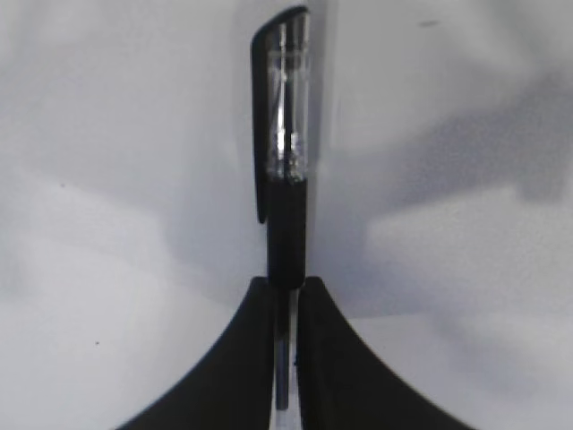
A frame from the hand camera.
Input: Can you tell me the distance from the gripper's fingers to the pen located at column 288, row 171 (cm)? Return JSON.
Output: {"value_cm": 3.6}
